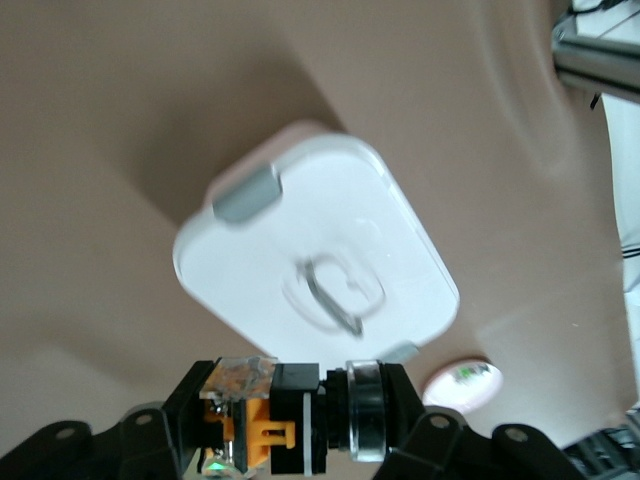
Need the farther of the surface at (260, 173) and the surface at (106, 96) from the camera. the surface at (106, 96)
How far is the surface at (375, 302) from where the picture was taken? roughly 458 mm
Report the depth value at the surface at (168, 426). roughly 110 mm
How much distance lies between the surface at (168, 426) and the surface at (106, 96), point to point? roughly 422 mm
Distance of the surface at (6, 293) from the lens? roughly 528 mm
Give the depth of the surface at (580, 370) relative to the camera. roughly 956 mm
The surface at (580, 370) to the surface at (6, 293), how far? roughly 1183 mm
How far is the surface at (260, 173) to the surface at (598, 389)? roughly 1144 mm
